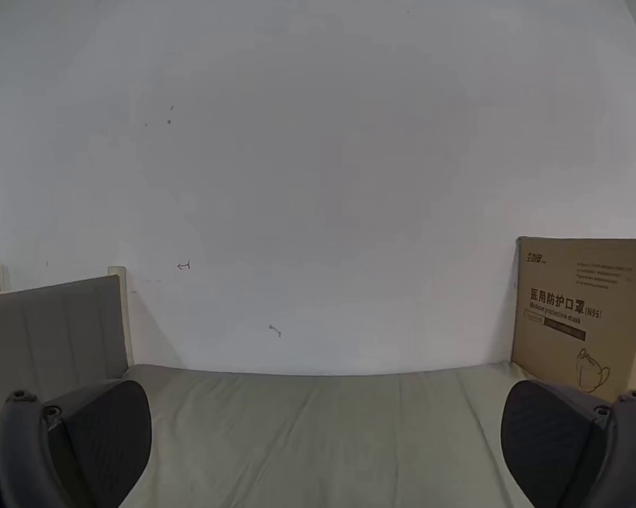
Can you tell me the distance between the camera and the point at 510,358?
1.097m

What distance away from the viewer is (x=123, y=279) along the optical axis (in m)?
1.074

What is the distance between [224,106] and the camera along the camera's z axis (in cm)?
106.3

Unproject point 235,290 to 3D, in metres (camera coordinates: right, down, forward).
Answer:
(-0.291, 0.132, 1.095)

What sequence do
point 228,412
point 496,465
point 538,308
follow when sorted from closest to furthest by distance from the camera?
point 496,465 → point 228,412 → point 538,308

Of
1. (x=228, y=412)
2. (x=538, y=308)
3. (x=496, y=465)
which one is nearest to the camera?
(x=496, y=465)

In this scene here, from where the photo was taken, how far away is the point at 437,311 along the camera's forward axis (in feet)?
3.585

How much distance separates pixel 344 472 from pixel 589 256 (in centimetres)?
86.2

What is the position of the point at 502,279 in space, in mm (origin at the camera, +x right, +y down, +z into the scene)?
(709, 107, 1086)

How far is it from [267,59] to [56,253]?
1226 millimetres

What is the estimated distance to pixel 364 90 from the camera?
1.054 meters

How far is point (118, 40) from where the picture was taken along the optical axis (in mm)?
1048

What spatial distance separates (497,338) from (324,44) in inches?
53.00

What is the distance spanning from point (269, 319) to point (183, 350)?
369 mm

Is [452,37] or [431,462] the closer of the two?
[431,462]

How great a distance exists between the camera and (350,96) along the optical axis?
1057mm

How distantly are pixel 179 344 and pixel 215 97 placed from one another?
0.949m

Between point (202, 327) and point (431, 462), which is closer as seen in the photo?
point (431, 462)

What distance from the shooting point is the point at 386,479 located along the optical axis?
530 millimetres

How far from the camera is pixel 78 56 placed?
3.442 ft

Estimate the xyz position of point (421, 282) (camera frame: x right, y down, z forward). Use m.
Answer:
(0.370, 0.104, 1.088)

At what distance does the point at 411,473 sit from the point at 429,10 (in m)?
1.596

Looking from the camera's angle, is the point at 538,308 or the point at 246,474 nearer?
the point at 246,474
